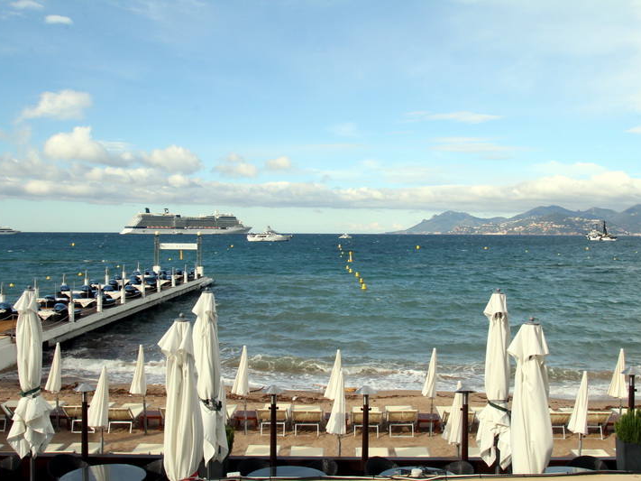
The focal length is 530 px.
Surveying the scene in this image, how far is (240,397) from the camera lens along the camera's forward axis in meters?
14.1

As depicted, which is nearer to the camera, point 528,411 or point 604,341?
point 528,411

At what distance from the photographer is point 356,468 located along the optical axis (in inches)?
300

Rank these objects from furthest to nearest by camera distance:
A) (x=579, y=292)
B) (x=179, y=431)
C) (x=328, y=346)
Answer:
(x=579, y=292), (x=328, y=346), (x=179, y=431)

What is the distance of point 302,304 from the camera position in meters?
32.5

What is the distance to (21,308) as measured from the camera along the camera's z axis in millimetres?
8708

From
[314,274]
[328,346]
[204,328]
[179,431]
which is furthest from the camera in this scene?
[314,274]

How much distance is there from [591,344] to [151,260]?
6589cm

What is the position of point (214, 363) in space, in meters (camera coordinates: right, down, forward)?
(-1.49, 1.73, 7.56)

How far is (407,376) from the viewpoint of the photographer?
17.1m

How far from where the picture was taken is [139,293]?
29.9 m

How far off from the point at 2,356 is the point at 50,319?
5.54m

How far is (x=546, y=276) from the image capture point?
51404 millimetres

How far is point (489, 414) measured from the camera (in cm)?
753

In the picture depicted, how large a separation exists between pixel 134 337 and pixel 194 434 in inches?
723

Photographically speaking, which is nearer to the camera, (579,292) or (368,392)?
(368,392)

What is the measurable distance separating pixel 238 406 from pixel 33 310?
5190mm

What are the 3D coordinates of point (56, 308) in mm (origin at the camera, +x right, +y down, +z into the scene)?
(-10966, 2816, 22500)

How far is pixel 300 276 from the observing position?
5041 centimetres

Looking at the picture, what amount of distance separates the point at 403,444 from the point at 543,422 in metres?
4.68

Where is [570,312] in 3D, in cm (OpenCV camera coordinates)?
(1410, 408, 2981)

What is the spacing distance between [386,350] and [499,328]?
13.5 m

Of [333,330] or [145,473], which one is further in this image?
[333,330]
